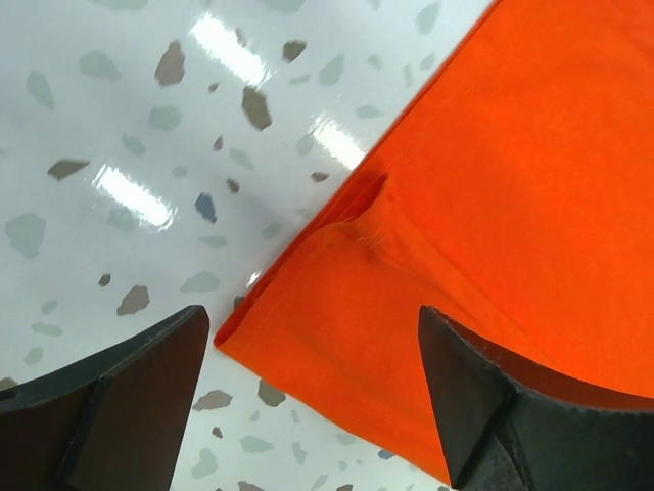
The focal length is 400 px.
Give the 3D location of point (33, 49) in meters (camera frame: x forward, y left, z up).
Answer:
(0.172, 0.131, 0.087)

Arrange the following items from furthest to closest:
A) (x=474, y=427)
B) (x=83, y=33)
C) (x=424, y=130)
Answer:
1. (x=424, y=130)
2. (x=83, y=33)
3. (x=474, y=427)

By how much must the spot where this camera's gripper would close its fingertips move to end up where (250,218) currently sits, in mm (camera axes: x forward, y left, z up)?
(62, 35, 40)

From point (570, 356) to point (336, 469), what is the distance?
18.0cm

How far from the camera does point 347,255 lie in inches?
8.70

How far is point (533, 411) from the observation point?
66 mm

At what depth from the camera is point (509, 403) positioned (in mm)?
75

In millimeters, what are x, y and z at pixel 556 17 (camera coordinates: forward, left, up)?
(215, -122, 126)

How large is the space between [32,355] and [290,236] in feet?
0.483

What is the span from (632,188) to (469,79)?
0.443 ft

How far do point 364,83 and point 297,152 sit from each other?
0.049 m

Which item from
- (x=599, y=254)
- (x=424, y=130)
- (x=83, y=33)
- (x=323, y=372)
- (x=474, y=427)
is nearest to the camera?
(x=474, y=427)

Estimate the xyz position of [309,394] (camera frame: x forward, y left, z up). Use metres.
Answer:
(0.241, 0.015, -0.088)

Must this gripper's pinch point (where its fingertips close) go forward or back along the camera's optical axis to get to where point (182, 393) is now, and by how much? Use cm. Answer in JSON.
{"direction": "back", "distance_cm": 2.7}

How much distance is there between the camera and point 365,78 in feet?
0.668

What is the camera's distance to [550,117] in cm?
22.9

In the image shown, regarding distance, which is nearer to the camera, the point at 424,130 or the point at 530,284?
the point at 424,130

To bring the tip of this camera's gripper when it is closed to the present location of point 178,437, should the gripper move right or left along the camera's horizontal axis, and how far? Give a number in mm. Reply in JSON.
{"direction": "left", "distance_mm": 38}

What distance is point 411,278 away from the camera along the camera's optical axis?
235 millimetres

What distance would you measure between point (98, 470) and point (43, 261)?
15.6 centimetres

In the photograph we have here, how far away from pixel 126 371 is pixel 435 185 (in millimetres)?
184

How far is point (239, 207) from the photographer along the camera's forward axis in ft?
0.680

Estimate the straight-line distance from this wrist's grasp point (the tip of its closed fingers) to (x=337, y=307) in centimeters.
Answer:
8.3

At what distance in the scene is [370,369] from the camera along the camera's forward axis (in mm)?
247

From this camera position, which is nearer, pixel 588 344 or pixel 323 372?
pixel 323 372

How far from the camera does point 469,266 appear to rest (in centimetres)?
24.3

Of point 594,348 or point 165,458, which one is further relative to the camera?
point 594,348
